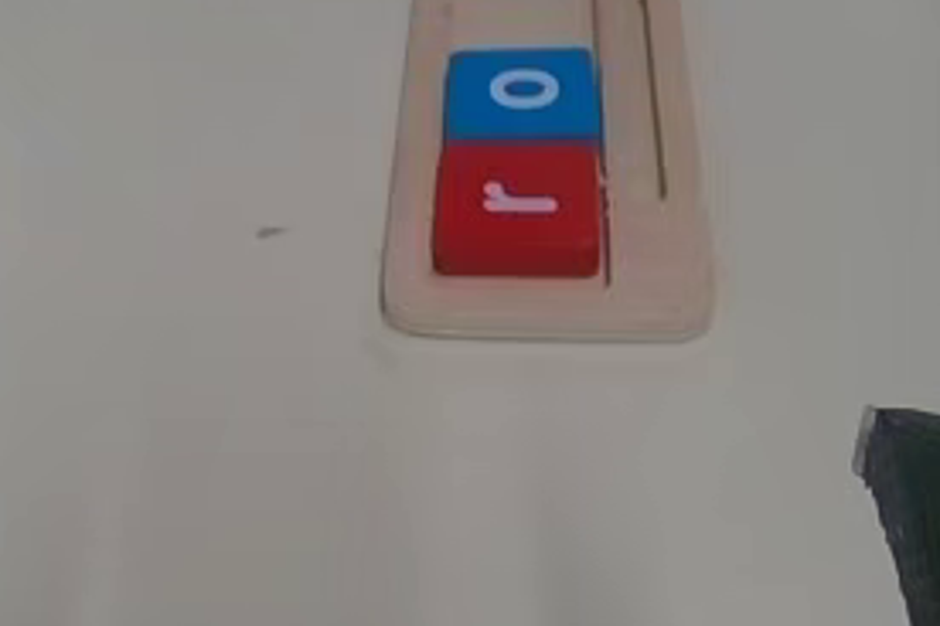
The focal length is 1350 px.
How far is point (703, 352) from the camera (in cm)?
22.0
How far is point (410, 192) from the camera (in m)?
0.253
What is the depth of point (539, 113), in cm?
25.6
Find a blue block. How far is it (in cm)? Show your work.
Pixel: (515, 93)
Opposite edges: (447, 96), (597, 96)
Span in the image = 597 - 447 = 150 px
Real span ≈ 2.9 cm
Distance from the camera = focal length · real span / span in the image = 1350 · 2.9 / 150 = 26.1 cm
